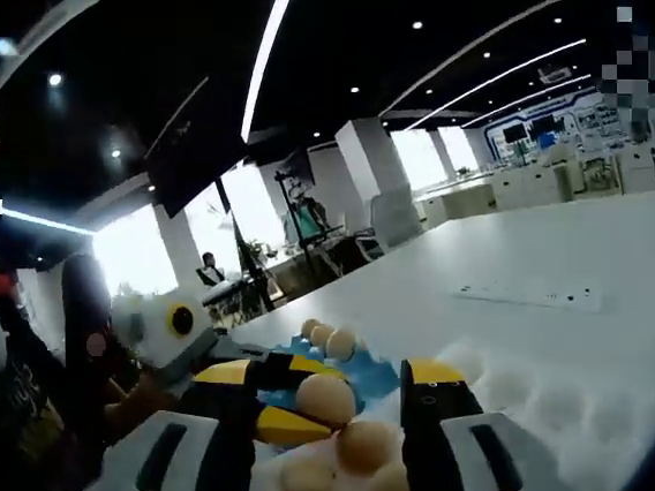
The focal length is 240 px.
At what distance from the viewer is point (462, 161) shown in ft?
17.769

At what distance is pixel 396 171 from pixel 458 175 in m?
2.077

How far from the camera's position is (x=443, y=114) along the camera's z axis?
504.5 centimetres

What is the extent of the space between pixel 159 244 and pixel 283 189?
354.4 cm

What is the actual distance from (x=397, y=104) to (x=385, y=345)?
16.990ft

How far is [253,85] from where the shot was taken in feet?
6.813

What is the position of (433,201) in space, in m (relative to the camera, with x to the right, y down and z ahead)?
(1.425, -0.604, 3.036)

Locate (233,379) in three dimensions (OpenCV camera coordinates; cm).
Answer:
(-3.7, 5.2, 8.0)

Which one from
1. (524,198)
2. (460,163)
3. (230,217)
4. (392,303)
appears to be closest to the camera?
(392,303)

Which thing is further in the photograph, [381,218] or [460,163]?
[460,163]

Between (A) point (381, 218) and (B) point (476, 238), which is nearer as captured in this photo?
(B) point (476, 238)

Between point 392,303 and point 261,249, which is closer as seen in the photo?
point 392,303

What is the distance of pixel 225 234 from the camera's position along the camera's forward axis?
0.923 meters

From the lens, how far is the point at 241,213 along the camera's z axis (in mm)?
4414

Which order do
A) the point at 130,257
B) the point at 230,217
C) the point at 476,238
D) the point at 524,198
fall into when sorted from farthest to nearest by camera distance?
the point at 130,257 > the point at 524,198 > the point at 230,217 > the point at 476,238

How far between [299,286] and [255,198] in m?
2.424

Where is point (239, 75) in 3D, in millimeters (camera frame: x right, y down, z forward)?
(-980, -1897, 2090)

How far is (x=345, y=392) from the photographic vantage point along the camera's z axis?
5.43 inches

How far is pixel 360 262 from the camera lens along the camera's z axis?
240.9cm

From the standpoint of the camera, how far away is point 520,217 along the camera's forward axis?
1.942ft

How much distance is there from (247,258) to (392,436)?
3.002 ft

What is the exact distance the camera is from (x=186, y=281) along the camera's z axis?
4.088m

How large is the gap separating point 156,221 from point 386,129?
17.662 feet
